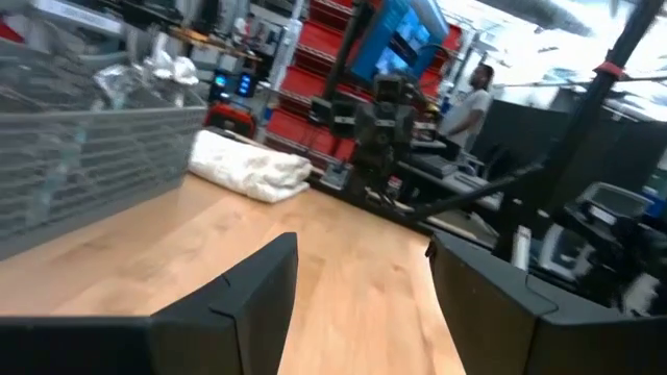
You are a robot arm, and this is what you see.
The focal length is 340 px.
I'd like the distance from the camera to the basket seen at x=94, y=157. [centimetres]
32.3 cm.

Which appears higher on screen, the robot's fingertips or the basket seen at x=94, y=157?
The basket seen at x=94, y=157.

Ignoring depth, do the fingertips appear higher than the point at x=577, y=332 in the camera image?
Yes.

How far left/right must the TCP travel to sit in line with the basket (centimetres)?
Left 24.5 cm.

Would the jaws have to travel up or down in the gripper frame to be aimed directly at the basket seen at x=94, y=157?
Down.

